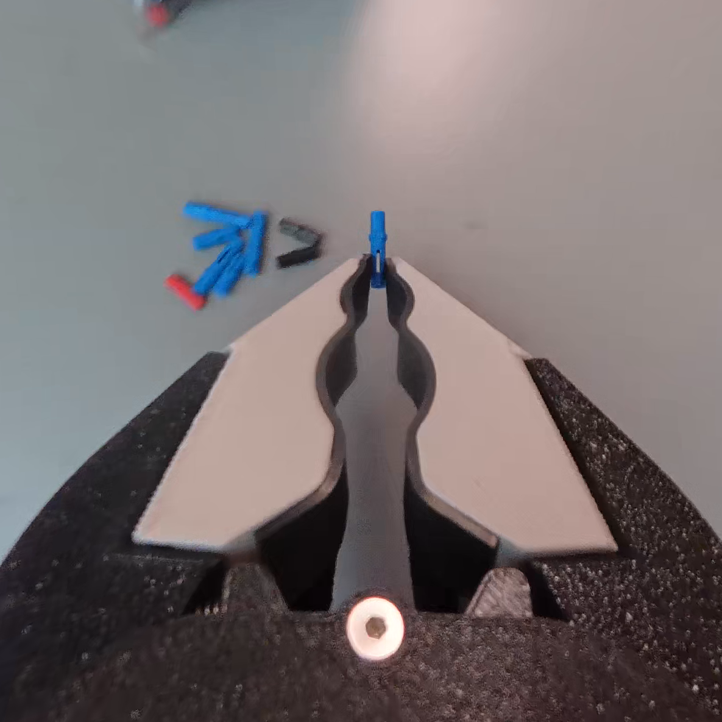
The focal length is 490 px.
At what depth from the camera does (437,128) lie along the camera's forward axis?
7.52 inches

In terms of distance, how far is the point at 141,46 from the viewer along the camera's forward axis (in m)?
0.19

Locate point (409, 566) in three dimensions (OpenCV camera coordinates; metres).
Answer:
(0.017, 0.064, 0.165)

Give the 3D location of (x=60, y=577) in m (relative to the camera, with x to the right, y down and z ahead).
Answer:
(-0.036, 0.025, 0.064)

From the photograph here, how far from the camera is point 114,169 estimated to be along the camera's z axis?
181 millimetres

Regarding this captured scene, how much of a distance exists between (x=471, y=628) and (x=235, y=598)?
2.7 centimetres

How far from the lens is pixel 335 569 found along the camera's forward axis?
6.46 inches

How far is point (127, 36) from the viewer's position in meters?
0.19

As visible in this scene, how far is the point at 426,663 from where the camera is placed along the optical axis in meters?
0.05

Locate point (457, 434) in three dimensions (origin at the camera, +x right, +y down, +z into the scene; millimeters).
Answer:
(16, 11, 80)

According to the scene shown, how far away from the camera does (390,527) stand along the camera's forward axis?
6.56 inches

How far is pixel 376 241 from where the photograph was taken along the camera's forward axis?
0.15 m

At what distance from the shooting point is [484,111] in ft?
0.63
